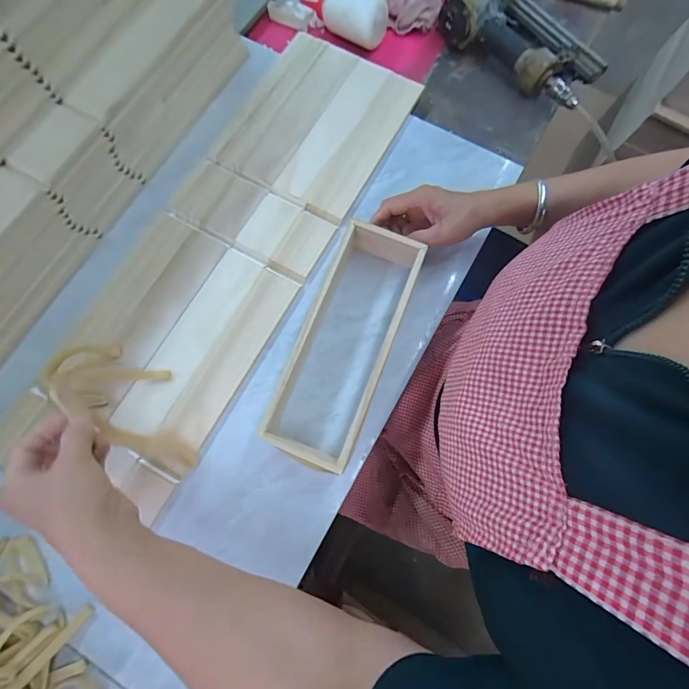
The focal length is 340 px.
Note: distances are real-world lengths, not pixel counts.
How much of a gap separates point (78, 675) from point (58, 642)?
1.53 inches

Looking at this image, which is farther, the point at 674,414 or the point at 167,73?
the point at 167,73

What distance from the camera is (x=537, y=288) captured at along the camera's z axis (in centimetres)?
22.4

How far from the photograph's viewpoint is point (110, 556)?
247 millimetres

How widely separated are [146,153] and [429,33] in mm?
509

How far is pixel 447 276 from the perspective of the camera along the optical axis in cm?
46.4

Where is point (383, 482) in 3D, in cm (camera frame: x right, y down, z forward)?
(5.6, 19.5, 47.7)

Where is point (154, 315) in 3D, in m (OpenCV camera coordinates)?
(-0.250, -0.038, 0.443)

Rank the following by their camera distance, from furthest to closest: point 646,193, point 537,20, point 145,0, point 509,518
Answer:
point 537,20 > point 145,0 > point 646,193 > point 509,518

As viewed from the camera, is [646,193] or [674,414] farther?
[646,193]

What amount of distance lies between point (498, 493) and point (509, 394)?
61 millimetres

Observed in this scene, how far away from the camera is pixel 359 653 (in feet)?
0.712

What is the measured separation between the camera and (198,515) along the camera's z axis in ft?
1.277

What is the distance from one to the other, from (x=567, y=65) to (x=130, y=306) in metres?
0.746

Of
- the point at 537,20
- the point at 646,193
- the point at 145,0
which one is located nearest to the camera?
the point at 646,193

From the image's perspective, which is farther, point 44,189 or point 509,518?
point 44,189

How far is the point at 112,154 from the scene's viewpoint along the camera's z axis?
432mm

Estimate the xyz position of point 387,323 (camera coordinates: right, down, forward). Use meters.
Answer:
(0.057, -0.027, 0.443)

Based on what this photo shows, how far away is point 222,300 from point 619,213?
1.322 feet

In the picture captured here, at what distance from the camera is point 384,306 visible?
0.449 meters

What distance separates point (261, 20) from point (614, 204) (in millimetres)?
690

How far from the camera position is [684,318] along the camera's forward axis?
0.152 metres

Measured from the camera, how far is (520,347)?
0.218 metres
